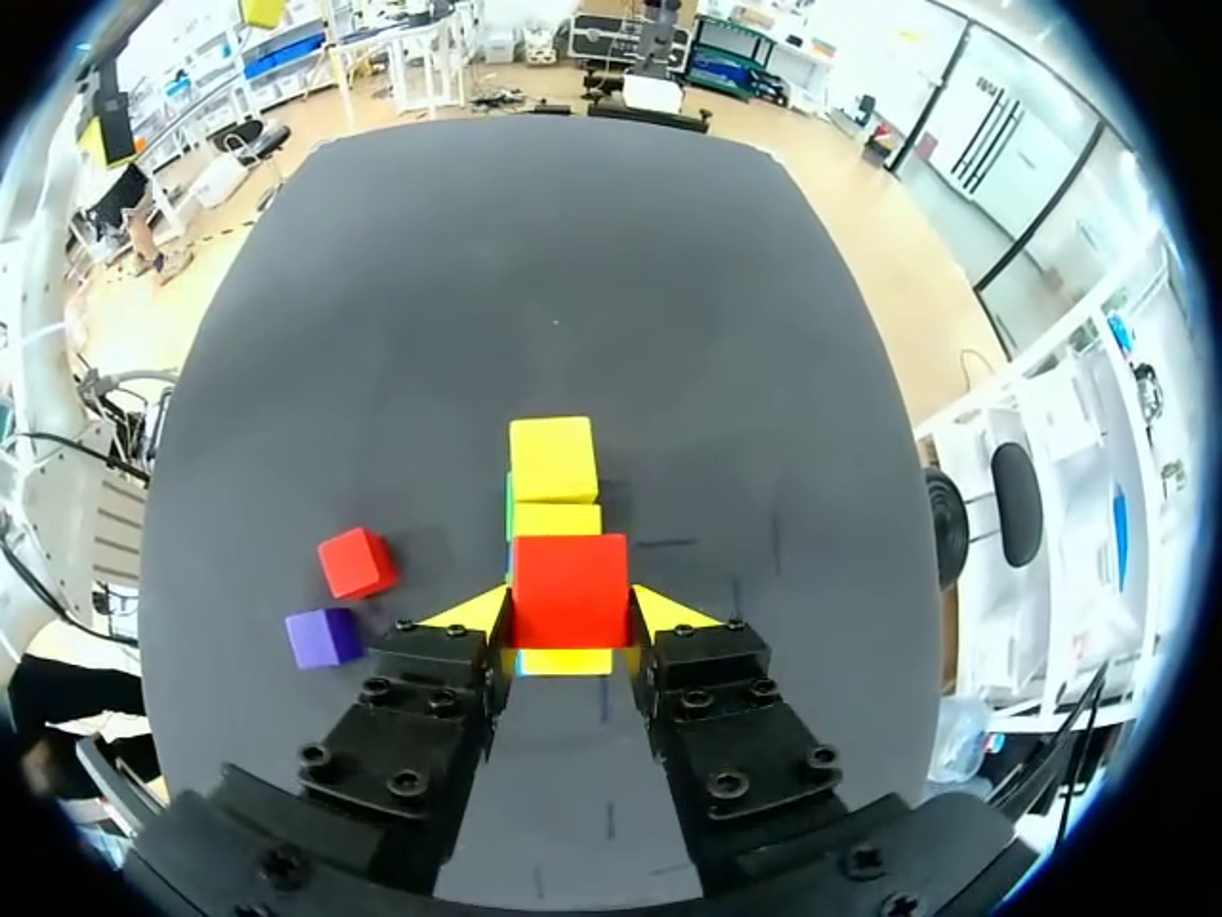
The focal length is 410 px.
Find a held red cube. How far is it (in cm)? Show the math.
Position in the image: (569, 589)
Edge pixels: (510, 591), (629, 591)
Apparent span = 629 − 510 = 119 px
Actual span ≈ 3.1 cm
Depth = focal length × actual span / apparent span = 410 × 3.1 / 119 = 10.7 cm
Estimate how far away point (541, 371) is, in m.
0.26
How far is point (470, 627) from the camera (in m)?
0.07
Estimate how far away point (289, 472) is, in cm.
21.4
